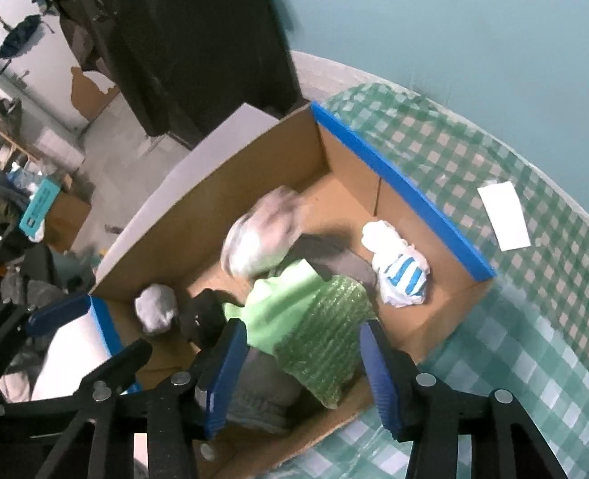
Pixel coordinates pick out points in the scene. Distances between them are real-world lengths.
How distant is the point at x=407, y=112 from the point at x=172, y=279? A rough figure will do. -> approx 77 centimetres
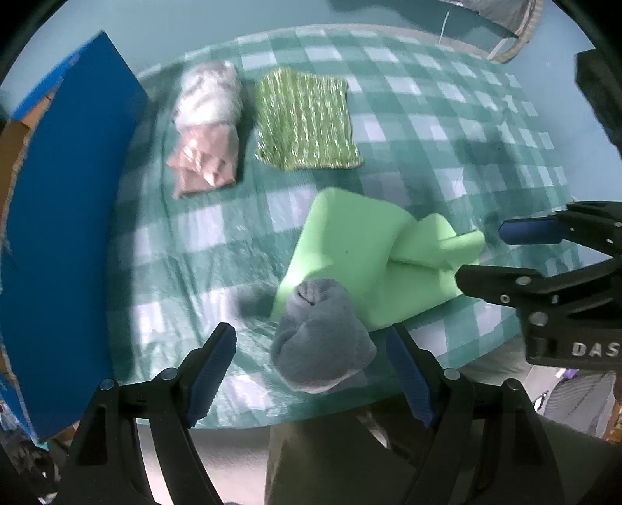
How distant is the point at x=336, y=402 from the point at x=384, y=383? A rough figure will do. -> approx 4 centimetres
